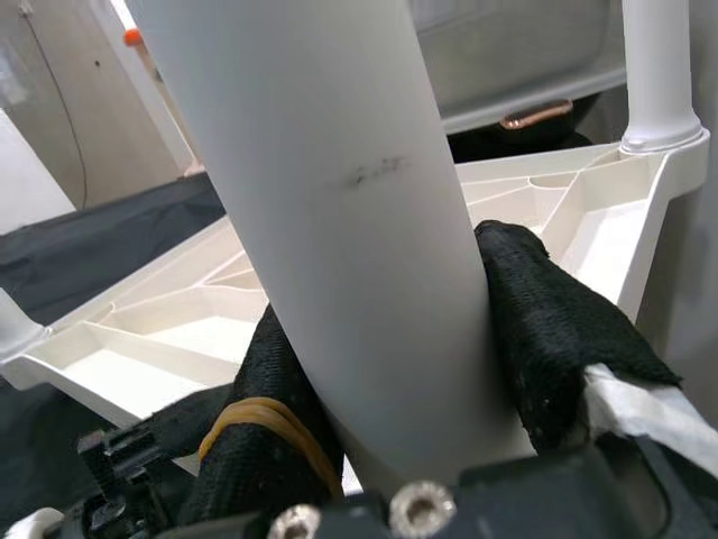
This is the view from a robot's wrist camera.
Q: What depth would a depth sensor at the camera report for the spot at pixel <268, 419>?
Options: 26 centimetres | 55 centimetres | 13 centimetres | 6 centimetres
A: 6 centimetres
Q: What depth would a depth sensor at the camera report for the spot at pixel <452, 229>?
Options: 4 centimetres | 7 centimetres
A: 7 centimetres
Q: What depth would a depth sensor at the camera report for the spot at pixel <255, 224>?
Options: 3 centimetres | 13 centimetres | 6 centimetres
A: 6 centimetres
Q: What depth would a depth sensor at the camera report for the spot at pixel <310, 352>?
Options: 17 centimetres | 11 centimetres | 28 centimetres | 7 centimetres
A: 7 centimetres
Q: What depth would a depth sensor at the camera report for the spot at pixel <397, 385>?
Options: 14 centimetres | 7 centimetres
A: 7 centimetres
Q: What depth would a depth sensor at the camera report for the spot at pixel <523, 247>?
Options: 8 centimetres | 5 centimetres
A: 8 centimetres
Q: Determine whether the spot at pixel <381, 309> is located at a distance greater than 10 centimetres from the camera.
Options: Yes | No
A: No
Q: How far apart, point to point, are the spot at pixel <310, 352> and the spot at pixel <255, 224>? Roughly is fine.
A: 2 centimetres
